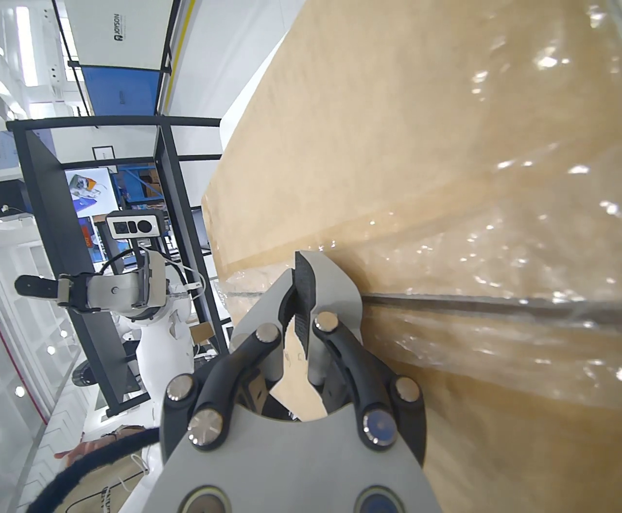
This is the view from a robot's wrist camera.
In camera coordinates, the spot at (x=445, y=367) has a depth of 80 mm.
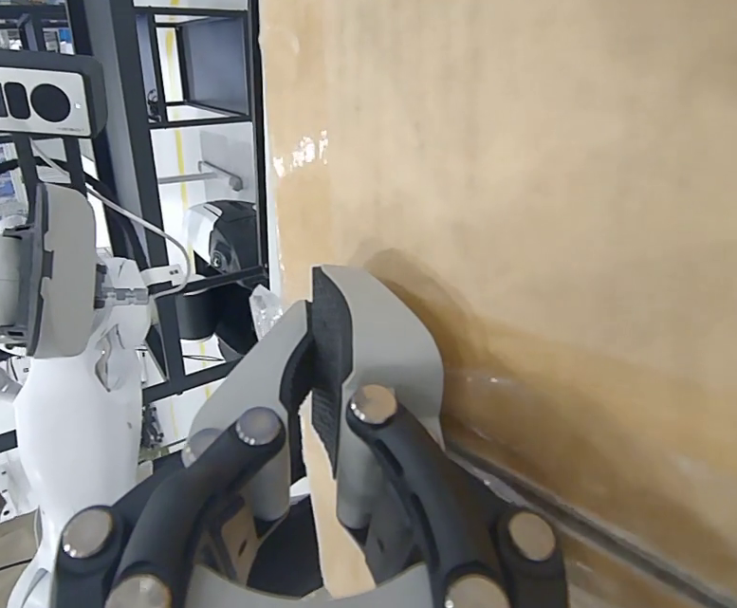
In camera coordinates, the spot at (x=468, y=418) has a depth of 112 mm.
